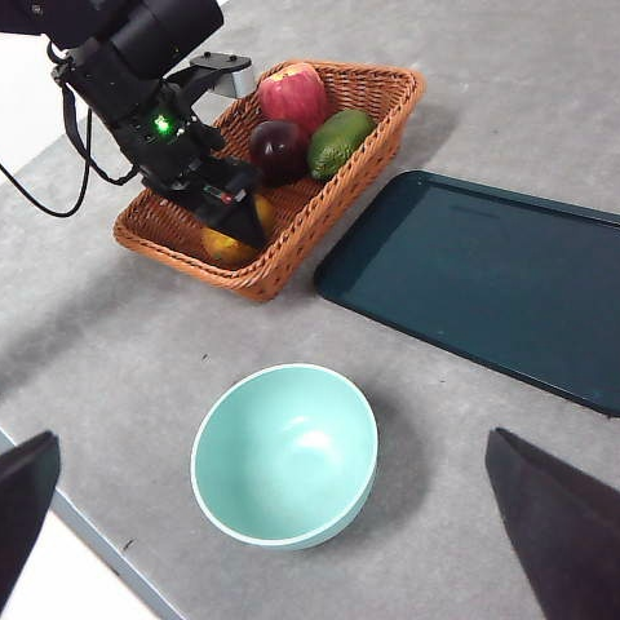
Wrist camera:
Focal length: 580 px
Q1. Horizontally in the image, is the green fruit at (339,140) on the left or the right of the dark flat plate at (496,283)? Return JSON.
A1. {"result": "left"}

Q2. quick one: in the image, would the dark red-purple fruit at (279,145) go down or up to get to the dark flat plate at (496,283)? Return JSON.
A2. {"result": "down"}

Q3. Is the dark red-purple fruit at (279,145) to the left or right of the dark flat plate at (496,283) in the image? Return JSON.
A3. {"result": "left"}

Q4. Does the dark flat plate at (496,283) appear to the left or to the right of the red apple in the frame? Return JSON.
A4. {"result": "right"}

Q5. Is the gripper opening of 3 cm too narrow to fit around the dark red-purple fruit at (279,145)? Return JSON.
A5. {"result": true}

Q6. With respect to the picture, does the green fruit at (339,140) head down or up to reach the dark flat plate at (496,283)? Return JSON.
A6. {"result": "down"}

